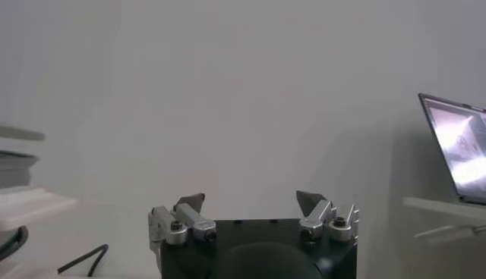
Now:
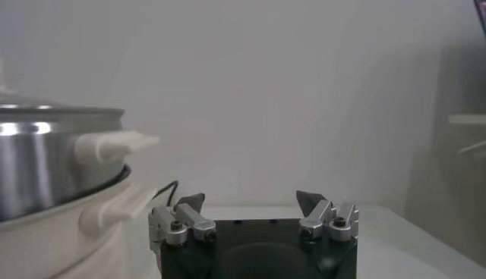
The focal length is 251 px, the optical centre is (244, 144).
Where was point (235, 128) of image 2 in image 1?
[189, 188]
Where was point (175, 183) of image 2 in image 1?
[104, 247]
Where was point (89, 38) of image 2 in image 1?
[36, 67]
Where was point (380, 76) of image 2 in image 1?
[341, 151]
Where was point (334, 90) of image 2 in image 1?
[297, 159]
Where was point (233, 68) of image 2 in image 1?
[196, 123]
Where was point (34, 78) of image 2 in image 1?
out of view
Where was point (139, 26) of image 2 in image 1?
[99, 65]
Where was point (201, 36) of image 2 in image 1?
[166, 86]
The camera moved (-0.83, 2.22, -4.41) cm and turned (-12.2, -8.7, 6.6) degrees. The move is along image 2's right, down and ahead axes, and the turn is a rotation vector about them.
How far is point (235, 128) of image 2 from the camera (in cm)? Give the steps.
Match in image 1: (189, 188)
Lens distortion: small
Corrected for the turn = (189, 188) rotated by (12.2, 8.7, -6.6) degrees = (231, 137)
Shift in y = 137 - 128 = 9 px, too small to triangulate
Depth by eye ≈ 57.4 cm
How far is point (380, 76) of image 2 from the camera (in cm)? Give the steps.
Match in image 1: (341, 151)
Lens distortion: small
Corrected for the turn = (341, 151) rotated by (12.2, 8.7, -6.6) degrees = (388, 81)
Shift in x = 388 - 380 = 8 px, too small to triangulate
Depth by eye ≈ 59.3 cm
